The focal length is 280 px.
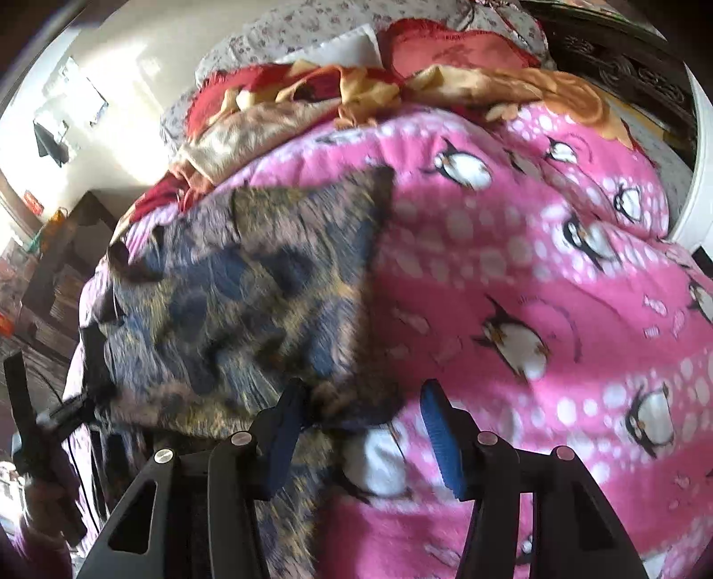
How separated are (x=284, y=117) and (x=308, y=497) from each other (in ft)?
1.179

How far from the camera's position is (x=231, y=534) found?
41mm

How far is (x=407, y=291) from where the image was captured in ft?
0.522

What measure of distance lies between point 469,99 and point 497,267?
0.890 feet

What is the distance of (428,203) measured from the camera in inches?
6.87

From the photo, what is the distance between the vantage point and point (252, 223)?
17.6cm

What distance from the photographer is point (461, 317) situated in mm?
156

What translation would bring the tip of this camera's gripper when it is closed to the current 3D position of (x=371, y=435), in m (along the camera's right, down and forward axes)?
(0.006, 0.027, 0.007)

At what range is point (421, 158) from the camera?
0.184m

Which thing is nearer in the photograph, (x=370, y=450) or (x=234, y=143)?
(x=370, y=450)

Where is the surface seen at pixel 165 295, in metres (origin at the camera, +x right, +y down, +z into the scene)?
(-0.158, -0.017, 0.184)

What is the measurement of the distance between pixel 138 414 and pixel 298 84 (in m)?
0.409

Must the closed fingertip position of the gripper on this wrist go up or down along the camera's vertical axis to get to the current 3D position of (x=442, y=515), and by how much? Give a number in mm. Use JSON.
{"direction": "down", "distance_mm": 70}

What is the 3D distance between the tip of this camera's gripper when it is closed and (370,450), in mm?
35

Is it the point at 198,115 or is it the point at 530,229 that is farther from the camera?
the point at 198,115

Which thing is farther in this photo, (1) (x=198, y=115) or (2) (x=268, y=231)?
(1) (x=198, y=115)

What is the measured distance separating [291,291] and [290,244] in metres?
0.028

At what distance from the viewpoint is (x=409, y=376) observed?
0.139 meters

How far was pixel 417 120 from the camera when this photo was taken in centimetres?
20.2

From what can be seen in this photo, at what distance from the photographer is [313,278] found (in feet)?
0.490

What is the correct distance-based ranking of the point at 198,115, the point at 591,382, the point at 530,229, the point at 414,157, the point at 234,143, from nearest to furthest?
the point at 591,382 < the point at 530,229 < the point at 414,157 < the point at 234,143 < the point at 198,115

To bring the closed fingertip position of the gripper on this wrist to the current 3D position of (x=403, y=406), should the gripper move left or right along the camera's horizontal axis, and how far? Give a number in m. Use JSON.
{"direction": "right", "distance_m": 0.022}

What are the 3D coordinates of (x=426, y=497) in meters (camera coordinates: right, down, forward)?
(0.036, 0.096, 0.120)

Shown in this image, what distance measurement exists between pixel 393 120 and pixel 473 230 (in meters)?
0.141

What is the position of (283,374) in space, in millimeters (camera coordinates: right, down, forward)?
(-37, 29, 129)

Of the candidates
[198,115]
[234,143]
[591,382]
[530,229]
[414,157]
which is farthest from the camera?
[198,115]

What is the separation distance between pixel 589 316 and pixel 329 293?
16.1 cm
